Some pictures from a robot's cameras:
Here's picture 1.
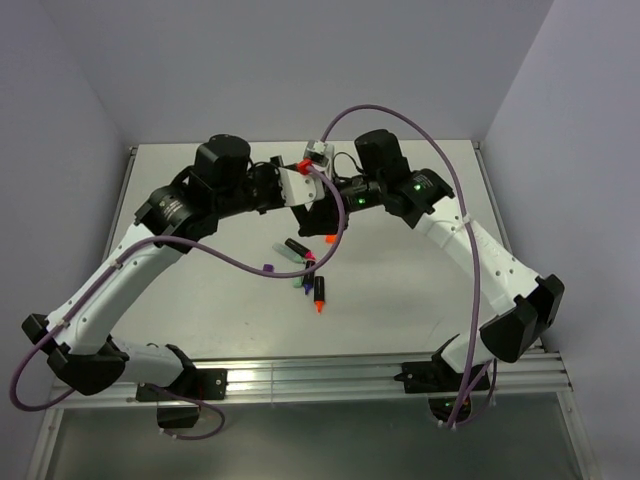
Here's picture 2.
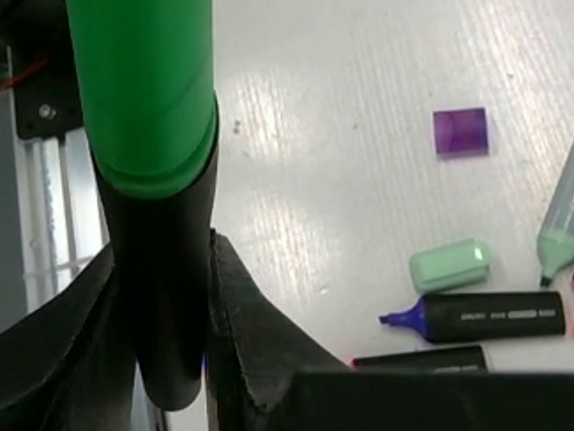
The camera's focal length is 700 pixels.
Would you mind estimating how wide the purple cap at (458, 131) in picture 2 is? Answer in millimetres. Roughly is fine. 30 mm.
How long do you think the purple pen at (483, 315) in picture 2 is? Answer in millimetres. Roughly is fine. 98 mm.
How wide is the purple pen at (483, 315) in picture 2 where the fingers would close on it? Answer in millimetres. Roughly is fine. 27 mm.
